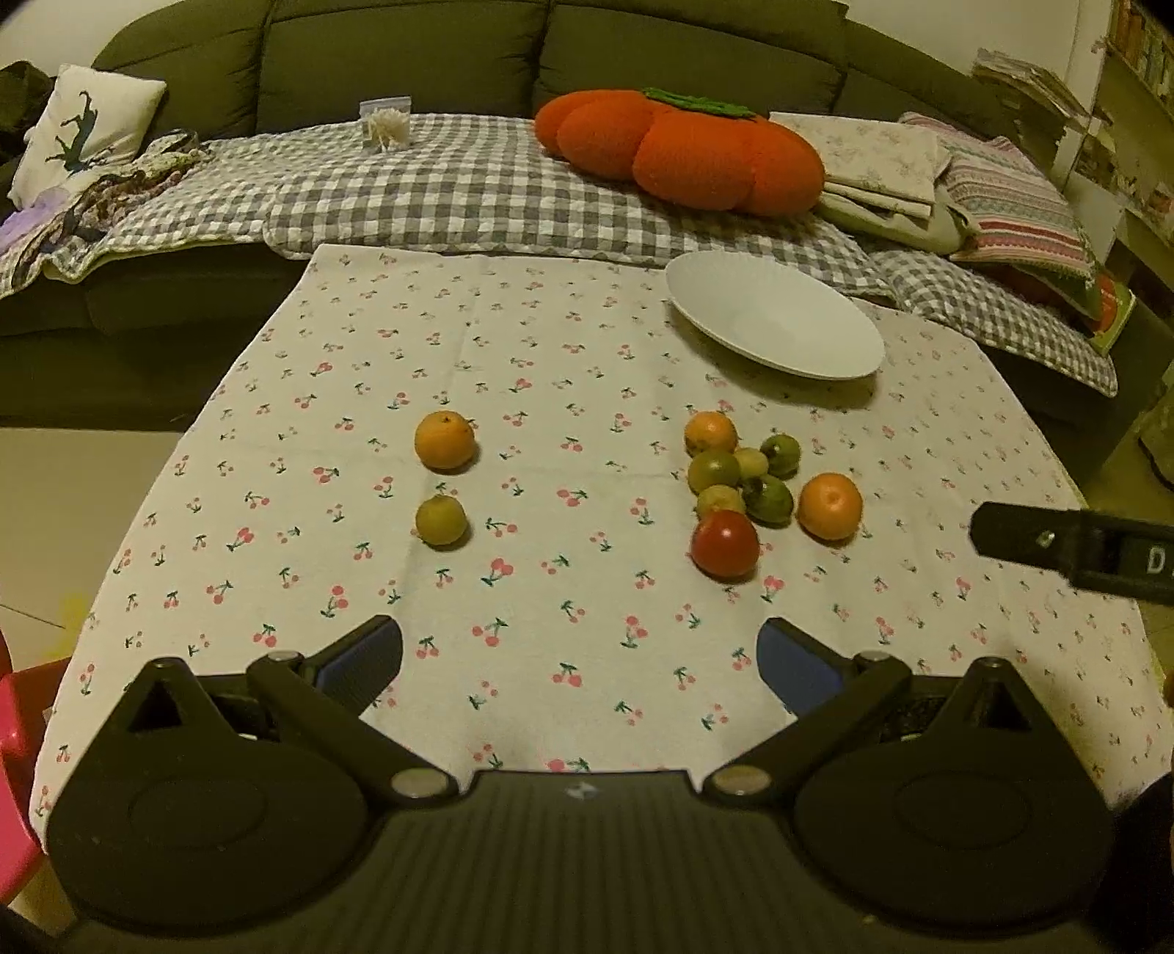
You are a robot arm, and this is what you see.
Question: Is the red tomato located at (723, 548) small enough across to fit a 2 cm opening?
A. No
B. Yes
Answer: A

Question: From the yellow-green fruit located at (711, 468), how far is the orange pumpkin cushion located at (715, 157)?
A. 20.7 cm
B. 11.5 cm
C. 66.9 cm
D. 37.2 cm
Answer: D

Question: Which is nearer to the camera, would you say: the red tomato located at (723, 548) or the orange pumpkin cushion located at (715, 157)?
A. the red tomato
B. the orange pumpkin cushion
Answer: A

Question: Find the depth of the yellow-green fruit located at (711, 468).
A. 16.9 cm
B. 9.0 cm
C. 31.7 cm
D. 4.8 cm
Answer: C

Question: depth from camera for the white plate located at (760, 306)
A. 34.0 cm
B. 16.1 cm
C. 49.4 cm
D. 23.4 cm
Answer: C

